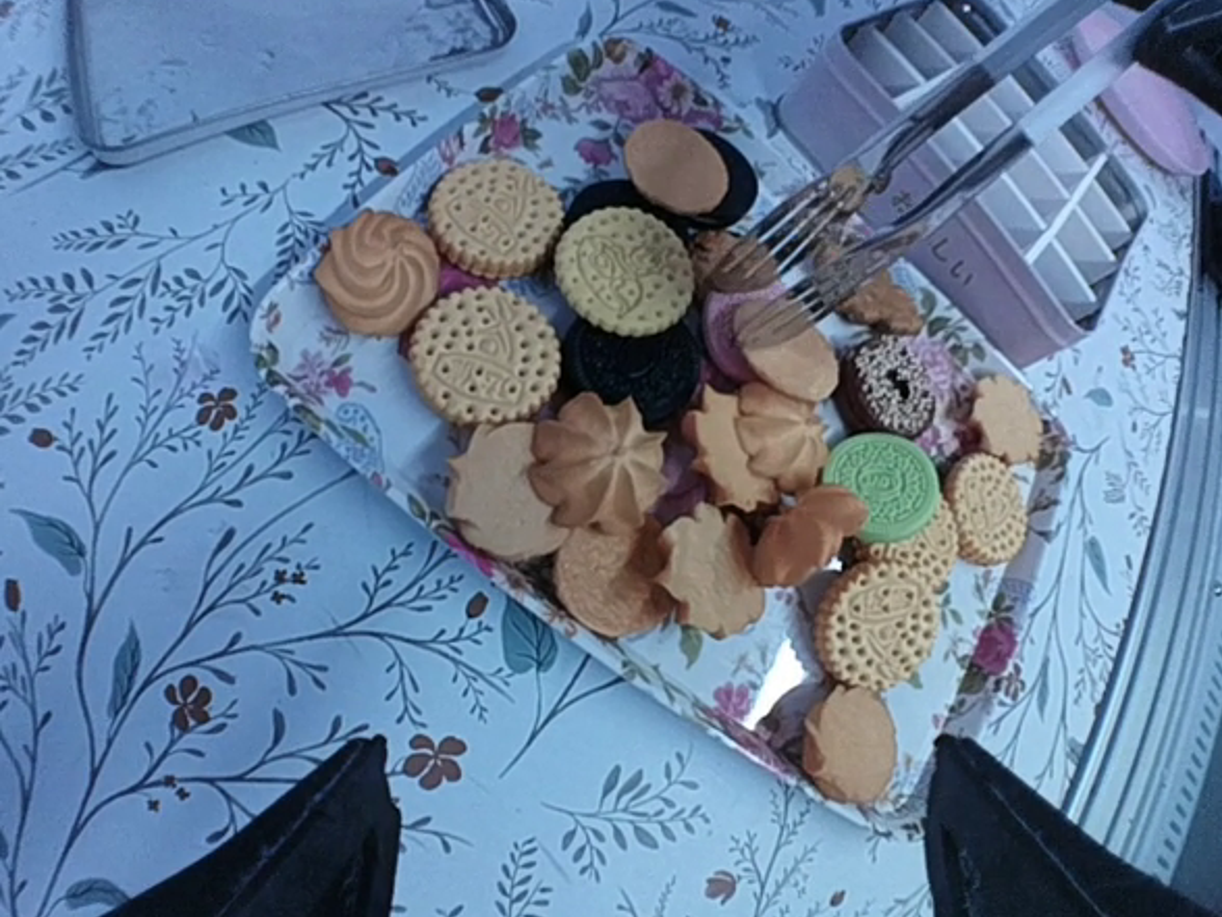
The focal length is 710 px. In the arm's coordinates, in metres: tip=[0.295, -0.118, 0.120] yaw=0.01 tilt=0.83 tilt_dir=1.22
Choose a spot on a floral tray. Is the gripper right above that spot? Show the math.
Floral tray: pixel (751, 685)
Going straight down, the gripper lands at: (519, 713)
Error right in the image ~ 0.077 m
Error up in the image ~ 0.008 m
Image right, in the arm's axes = (cos(yaw), sin(yaw)) = (cos(0.01), sin(0.01)) = (1.000, 0.010)
Image up, in the arm's axes = (-sin(yaw), cos(yaw)) = (-0.010, 1.000)
Move = error right * image right + error up * image up = 0.077 * (1.000, 0.010) + 0.008 * (-0.010, 1.000) = (0.077, 0.009) m
Target = tip + move = (0.295, -0.118) + (0.077, 0.009) = (0.372, -0.109) m
Distance to move = sqrt(0.077**2 + 0.009**2) = 0.078 m
Lined up (within 0.02 m)? 0.078 >= 0.02, so no
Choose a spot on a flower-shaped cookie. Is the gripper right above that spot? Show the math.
Flower-shaped cookie: pixel (597, 460)
Going straight down, the gripper lands at: (519, 713)
Error right in the image ~ 0.015 m
Error up in the image ~ 0.074 m
Image right, in the arm's axes = (cos(yaw), sin(yaw)) = (cos(0.01), sin(0.01)) = (1.000, 0.010)
Image up, in the arm's axes = (-sin(yaw), cos(yaw)) = (-0.010, 1.000)
Move = error right * image right + error up * image up = 0.015 * (1.000, 0.010) + 0.074 * (-0.010, 1.000) = (0.014, 0.074) m
Target = tip + move = (0.295, -0.118) + (0.014, 0.074) = (0.309, -0.044) m
Distance to move = sqrt(0.014**2 + 0.074**2) = 0.075 m
Lined up (within 0.02 m)? 0.075 >= 0.02, so no
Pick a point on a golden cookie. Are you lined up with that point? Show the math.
Golden cookie: pixel (483, 350)
Going straight down, the gripper lands at: (519, 713)
Error right in the image ~ -0.019 m
Error up in the image ~ 0.109 m
Image right, in the arm's axes = (cos(yaw), sin(yaw)) = (cos(0.01), sin(0.01)) = (1.000, 0.010)
Image up, in the arm's axes = (-sin(yaw), cos(yaw)) = (-0.010, 1.000)
Move = error right * image right + error up * image up = -0.019 * (1.000, 0.010) + 0.109 * (-0.010, 1.000) = (-0.020, 0.109) m
Target = tip + move = (0.295, -0.118) + (-0.020, 0.109) = (0.275, -0.009) m
Distance to move = sqrt((-0.020)**2 + 0.109**2) = 0.111 m
Lined up (within 0.02 m)? 0.111 >= 0.02, so no
